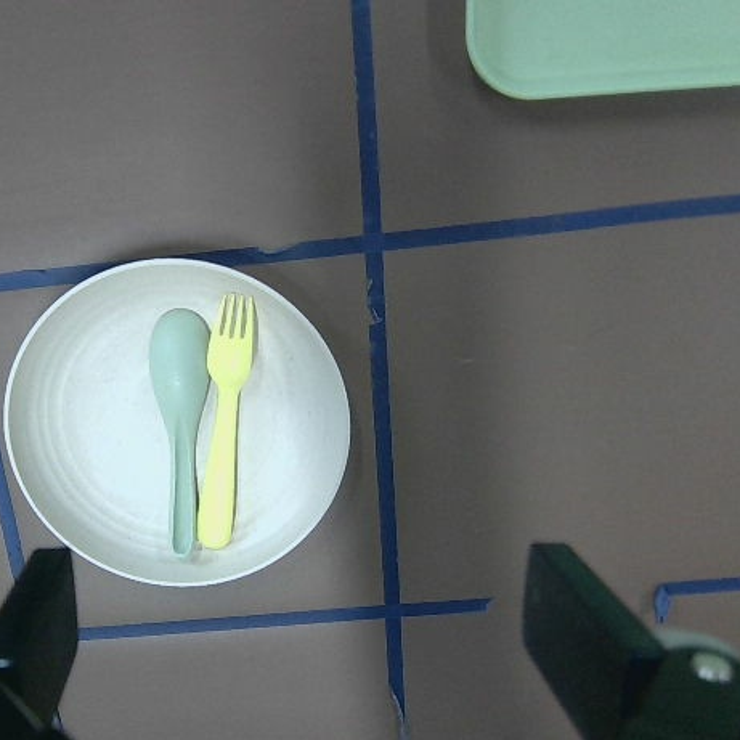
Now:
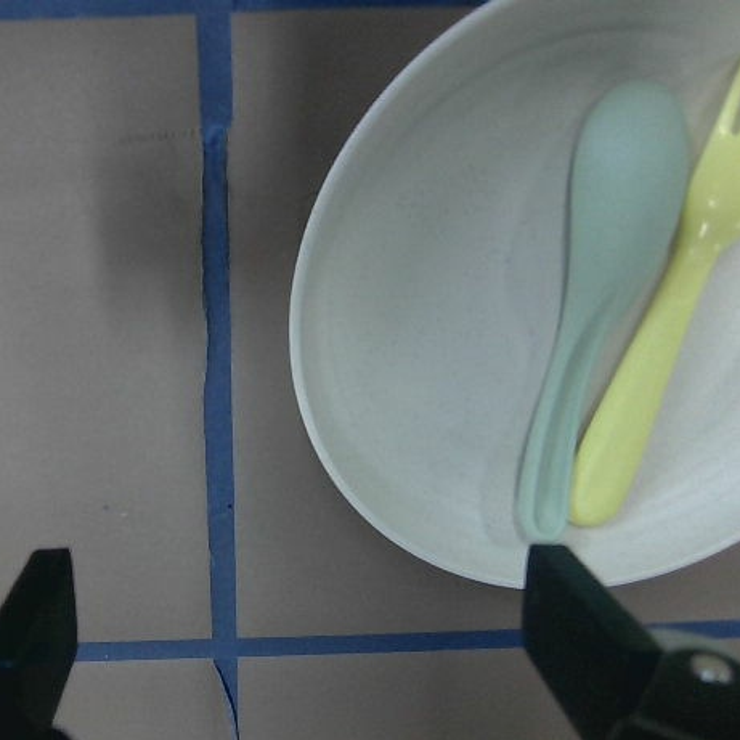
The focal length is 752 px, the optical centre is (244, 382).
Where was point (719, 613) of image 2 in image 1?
[333, 603]
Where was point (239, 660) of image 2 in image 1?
hidden
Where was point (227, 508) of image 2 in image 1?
[14, 549]
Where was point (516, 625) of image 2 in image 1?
[203, 615]
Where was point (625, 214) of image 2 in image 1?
[178, 377]
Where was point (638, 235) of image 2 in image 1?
[186, 387]
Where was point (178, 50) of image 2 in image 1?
out of view
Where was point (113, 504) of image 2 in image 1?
out of view
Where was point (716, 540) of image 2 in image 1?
[275, 552]
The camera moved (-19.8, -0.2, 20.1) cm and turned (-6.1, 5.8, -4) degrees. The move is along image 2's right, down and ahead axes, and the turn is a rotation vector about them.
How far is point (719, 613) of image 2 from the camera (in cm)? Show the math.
In image 1: (333, 603)
Lens distortion: small
Corrected for the turn = (333, 603) rotated by (6.1, -5.8, 4) degrees = (243, 520)
Parallax in x = 243 - 719 = -476 px
Pixels from centre = 243 - 244 = -1 px
Depth = (focal length * move right - pixels from centre * move ahead) / parallax = (752 * (-19.8) - (-1) * 20.1) / (-476) = (-14889.6 - (-20.1)) / (-476) = -14869.5 / (-476) = 31.2 cm
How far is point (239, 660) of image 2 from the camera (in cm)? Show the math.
In image 1: hidden, so can't triangulate
Estimated depth ~ 30.8 cm
